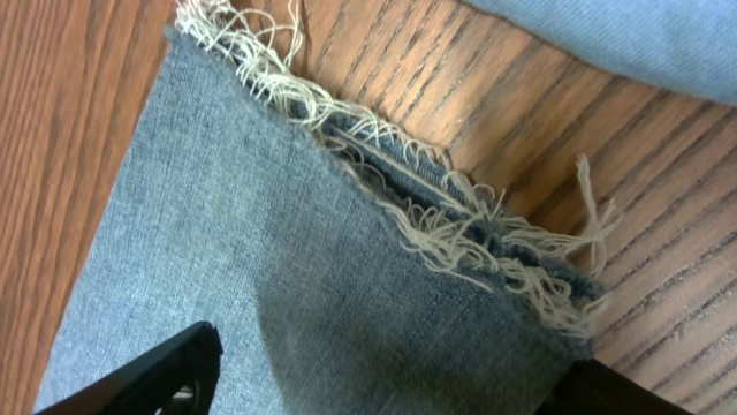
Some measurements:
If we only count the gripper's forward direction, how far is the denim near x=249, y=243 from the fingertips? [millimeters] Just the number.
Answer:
24
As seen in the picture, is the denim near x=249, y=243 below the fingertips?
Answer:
no
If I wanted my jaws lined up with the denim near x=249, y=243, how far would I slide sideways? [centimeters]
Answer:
left: 3.4
